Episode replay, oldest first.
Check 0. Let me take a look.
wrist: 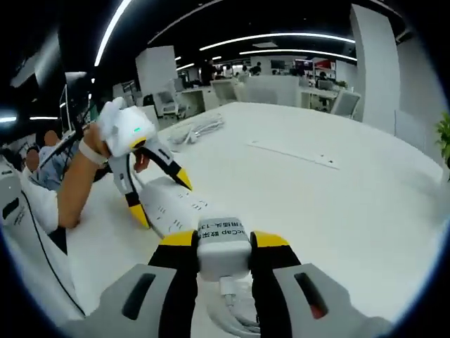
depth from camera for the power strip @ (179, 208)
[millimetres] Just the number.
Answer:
220
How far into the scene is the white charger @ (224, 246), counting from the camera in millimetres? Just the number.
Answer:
82
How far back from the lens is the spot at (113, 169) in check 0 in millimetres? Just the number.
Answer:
193
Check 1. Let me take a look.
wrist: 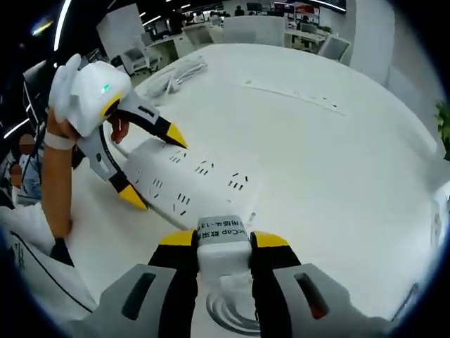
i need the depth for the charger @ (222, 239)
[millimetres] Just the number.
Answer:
87
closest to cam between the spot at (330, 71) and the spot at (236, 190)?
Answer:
spot at (236, 190)
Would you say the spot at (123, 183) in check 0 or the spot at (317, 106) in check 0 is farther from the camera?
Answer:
spot at (317, 106) in check 0
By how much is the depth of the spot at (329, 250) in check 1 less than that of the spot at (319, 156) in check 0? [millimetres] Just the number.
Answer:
209
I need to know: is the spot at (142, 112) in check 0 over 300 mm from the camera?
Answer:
no
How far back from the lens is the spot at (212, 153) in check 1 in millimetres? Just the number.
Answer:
228
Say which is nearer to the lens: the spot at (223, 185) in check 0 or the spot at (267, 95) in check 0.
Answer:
spot at (223, 185) in check 0
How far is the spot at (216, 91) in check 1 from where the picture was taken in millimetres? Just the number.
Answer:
332
